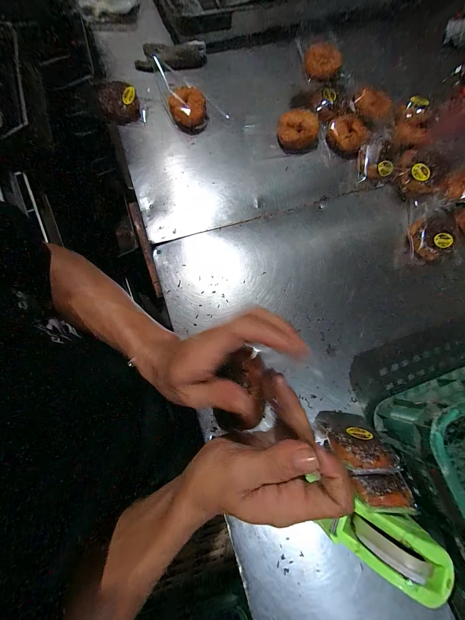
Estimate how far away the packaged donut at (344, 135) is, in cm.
58.1
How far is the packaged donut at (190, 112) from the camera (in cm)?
58.6
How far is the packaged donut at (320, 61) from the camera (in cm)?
64.9
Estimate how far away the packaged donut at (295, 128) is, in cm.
58.7
